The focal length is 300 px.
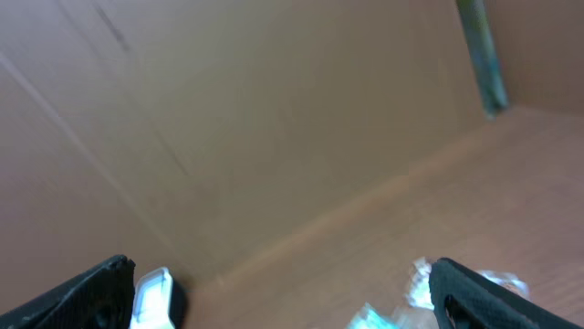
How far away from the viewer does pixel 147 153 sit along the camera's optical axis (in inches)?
24.05

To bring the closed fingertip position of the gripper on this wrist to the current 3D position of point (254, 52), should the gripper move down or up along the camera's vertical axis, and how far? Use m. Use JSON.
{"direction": "up", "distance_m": 0.249}

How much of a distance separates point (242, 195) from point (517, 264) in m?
0.499

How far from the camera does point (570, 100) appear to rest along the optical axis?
1.814ft

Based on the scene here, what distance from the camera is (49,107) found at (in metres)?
0.559

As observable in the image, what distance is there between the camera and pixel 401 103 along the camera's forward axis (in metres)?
0.641

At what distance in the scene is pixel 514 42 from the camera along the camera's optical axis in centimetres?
59.7

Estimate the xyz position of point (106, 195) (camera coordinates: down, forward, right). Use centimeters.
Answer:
(6.8, 63.0, -39.3)

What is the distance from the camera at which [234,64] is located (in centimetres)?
57.5

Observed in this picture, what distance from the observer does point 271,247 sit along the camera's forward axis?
2.347 ft

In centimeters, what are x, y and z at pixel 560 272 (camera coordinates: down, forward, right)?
(13.1, 35.0, 32.4)

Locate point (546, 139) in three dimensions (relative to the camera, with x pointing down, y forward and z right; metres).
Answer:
(-0.044, 0.541, 0.474)

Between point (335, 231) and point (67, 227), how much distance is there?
1.923 feet

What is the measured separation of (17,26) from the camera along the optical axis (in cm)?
51.0

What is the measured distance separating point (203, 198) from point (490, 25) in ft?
2.381

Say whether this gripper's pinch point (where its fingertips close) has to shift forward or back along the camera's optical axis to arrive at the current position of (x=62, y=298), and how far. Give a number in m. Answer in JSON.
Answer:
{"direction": "back", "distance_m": 0.029}

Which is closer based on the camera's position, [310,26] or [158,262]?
[310,26]

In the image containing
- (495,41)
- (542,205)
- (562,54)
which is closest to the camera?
(542,205)

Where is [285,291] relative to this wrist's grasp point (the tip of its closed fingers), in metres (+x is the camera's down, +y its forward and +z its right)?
(0.213, 0.473, -0.008)

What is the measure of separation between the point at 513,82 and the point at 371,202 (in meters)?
0.409

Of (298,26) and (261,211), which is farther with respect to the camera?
(261,211)

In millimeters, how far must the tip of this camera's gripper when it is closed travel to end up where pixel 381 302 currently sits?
412

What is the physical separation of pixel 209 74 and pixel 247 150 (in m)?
0.170

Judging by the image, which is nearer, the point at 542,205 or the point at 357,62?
the point at 542,205

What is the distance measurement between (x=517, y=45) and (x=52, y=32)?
885 millimetres

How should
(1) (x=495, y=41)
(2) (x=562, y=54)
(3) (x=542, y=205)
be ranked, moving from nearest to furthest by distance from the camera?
1. (3) (x=542, y=205)
2. (2) (x=562, y=54)
3. (1) (x=495, y=41)

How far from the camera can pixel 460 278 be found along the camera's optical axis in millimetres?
79
